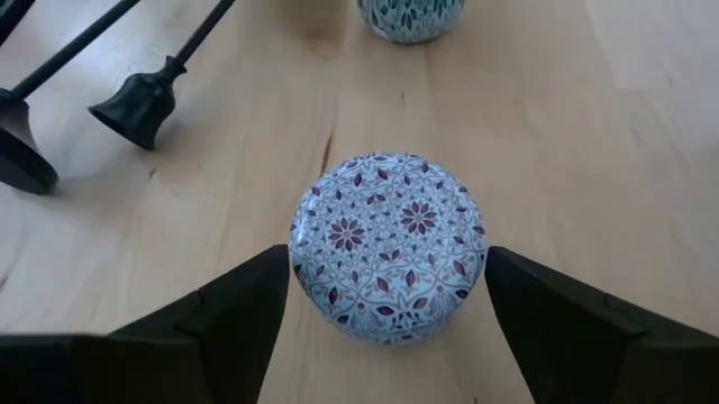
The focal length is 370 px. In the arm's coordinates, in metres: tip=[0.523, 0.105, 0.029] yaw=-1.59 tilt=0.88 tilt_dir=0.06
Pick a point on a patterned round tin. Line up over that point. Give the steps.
Patterned round tin: at (390, 247)
Going straight down, the gripper lands at: (393, 261)
Gap right in the image ≈ -0.001 m
Gap up in the image ≈ -0.001 m
Image right, in the arm's axes = (cos(yaw), sin(yaw)) = (cos(-1.59), sin(-1.59)) = (-0.019, -1.000)
Image up, in the arm's axes = (-sin(yaw), cos(yaw)) = (1.000, -0.019)
Move = gap right × image right + gap up × image up = -0.001 × (-0.019, -1.000) + (-0.001) × (1.000, -0.019) = (-0.001, 0.001) m
New position = tip + move = (0.523, 0.105) + (-0.001, 0.001) = (0.522, 0.106) m
Length of the move = √((-0.001)² + 0.001²) = 0.001 m
Lined up before the move (within 0.02 m)? 0.001 < 0.02, so yes
